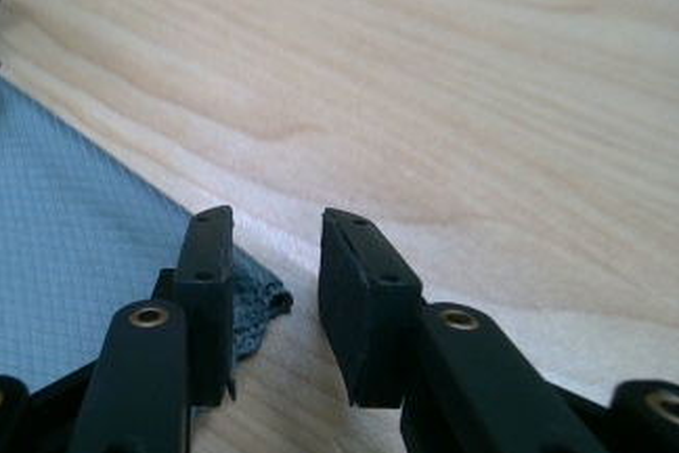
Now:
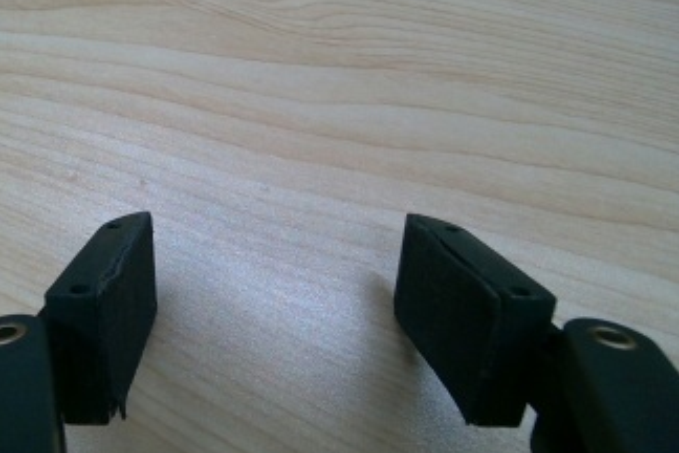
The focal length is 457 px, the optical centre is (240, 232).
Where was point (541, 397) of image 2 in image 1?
on the gripper
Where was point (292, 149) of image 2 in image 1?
out of view
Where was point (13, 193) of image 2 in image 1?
out of view
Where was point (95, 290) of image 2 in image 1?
on the gripper
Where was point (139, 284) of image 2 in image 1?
on the gripper
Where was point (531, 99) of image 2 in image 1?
out of view
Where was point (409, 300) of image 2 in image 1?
on the gripper
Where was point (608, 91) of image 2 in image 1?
out of view
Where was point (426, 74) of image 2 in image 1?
out of view
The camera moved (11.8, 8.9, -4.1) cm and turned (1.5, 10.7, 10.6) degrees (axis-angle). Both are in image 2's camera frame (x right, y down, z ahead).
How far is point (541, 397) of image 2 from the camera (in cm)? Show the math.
Same point in image 1: it moves with the camera, so can't triangulate
Depth ≈ 6.5 cm
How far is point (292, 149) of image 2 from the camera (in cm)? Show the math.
Same point in image 1: out of view, so can't triangulate
Depth ≈ 12.9 cm
